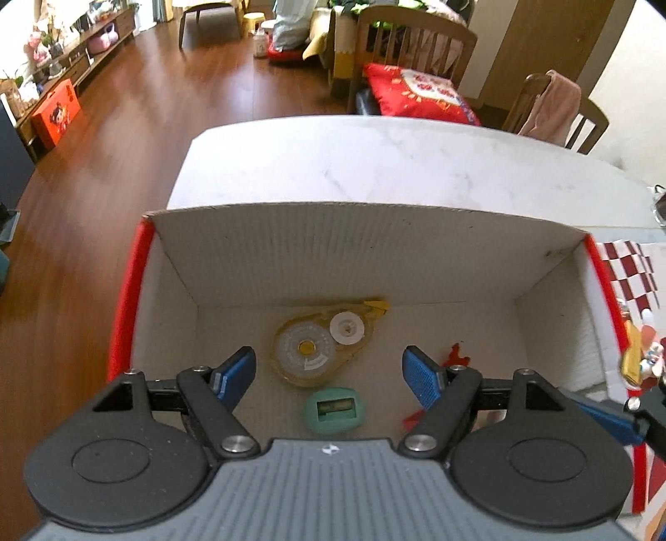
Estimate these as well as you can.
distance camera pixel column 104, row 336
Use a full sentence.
The range from the camera to pixel column 104, row 336 is 887 millimeters.
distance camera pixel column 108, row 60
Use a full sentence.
The range from the camera to pixel column 108, row 60 is 1941 millimeters.
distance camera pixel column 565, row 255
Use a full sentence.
The range from the camera to pixel column 565, row 255 is 182 millimeters.
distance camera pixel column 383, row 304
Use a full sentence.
The range from the camera to pixel column 383, row 304 is 222 millimeters.
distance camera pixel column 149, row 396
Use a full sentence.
The range from the camera to pixel column 149, row 396 is 83 millimeters.
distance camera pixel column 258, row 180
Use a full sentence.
The range from the camera to pixel column 258, row 180 is 288 millimeters.
